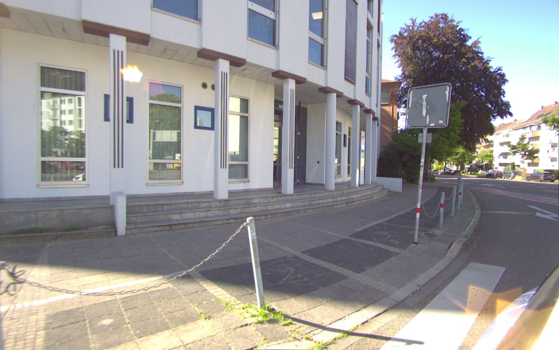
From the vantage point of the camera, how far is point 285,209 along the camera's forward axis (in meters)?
7.88

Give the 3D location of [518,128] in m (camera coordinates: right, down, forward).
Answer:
(60.64, -10.33, 72.17)

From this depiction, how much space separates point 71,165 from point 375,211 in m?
8.49

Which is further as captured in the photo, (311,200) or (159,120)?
(311,200)

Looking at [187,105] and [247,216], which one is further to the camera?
[187,105]

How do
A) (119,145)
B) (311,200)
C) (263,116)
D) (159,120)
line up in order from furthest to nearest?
(263,116), (311,200), (159,120), (119,145)

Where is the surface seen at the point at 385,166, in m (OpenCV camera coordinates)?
(9.25, -0.39, 24.46)

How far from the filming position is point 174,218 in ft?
20.8

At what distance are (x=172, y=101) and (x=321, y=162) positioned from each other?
7281 mm

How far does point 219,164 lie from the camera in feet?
24.4

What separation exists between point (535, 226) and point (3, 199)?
43.2ft

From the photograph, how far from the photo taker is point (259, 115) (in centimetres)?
990

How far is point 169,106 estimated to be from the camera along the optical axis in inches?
321

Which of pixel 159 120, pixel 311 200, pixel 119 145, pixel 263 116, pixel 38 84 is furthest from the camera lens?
pixel 263 116

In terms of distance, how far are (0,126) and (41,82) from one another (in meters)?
1.25

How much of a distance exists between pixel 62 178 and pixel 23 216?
5.92 ft

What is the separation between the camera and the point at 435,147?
72.8 feet

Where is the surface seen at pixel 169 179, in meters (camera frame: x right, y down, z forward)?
(-2.96, 0.21, 8.06)

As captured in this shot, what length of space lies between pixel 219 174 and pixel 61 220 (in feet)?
11.1

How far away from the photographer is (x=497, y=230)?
7.54 meters

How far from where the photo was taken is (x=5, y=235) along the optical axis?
4858mm

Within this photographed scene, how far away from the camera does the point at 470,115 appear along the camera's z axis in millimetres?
26579
